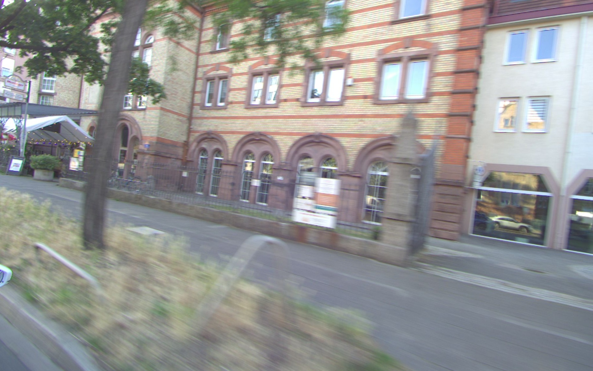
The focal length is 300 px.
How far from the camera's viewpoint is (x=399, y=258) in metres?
5.79

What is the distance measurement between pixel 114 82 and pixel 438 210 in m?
10.3

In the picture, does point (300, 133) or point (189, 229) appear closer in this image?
point (189, 229)

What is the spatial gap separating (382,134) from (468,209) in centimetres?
636

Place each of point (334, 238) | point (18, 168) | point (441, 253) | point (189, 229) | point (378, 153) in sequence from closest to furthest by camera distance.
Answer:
point (334, 238), point (189, 229), point (441, 253), point (378, 153), point (18, 168)

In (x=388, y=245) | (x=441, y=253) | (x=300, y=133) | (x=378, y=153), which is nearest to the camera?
(x=388, y=245)

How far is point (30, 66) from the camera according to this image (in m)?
10.3

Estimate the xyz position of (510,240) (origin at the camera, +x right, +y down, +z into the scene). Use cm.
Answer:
(978, 209, 1404)

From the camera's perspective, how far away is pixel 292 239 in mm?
7164

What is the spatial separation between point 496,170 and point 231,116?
1350cm

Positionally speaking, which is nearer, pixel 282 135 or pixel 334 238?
pixel 334 238

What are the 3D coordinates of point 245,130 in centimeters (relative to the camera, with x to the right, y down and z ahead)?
(-276, -316, 1598)

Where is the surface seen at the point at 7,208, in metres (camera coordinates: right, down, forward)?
(-5.76, 0.27, 6.05)

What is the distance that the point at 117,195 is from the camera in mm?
10951

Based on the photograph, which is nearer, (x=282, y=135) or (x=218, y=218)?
(x=218, y=218)

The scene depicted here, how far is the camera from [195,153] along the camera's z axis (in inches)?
708

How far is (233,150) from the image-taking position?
16.3 meters

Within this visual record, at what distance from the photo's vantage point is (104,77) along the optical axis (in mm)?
4177

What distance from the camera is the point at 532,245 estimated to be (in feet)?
43.5

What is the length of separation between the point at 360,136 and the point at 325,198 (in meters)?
6.65

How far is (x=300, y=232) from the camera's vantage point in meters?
7.03

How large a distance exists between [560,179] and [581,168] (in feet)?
2.63

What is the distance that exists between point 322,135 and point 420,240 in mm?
7545
